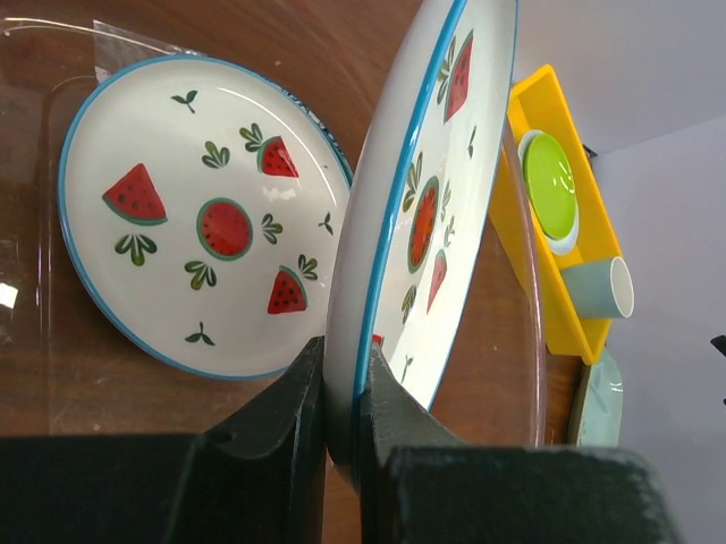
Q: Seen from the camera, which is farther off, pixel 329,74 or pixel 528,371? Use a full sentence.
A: Between pixel 528,371 and pixel 329,74, the one that lies farther from the camera is pixel 528,371.
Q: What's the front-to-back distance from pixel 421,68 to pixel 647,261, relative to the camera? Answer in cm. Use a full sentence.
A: The additional distance from the camera to pixel 647,261, beyond pixel 421,68, is 73.4 centimetres.
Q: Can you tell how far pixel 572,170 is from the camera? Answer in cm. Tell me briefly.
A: Judging by eye, pixel 572,170 is 69.2 centimetres from the camera.
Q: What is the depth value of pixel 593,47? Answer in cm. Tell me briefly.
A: Pixel 593,47 appears at a camera distance of 64.0 centimetres.
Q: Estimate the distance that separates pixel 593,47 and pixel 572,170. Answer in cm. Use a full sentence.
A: Measured point to point, pixel 593,47 and pixel 572,170 are 17.7 centimetres apart.
